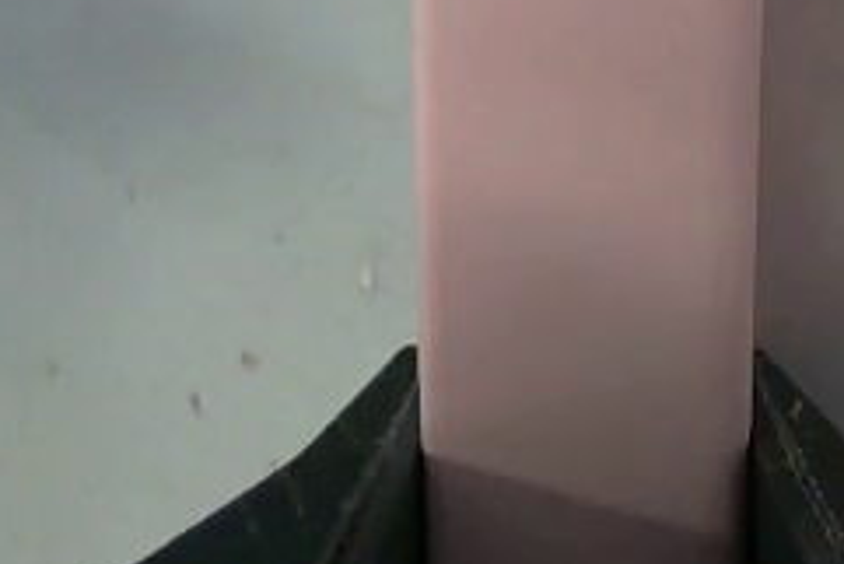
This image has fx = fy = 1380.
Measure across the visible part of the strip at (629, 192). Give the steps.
Physical span ≈ 2.6 cm
Edge pixels: (422, 192), (754, 192)
Span in the image = 754 − 422 = 332 px
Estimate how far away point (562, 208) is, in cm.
10.7
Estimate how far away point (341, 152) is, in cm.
18.2
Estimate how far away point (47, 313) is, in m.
0.23
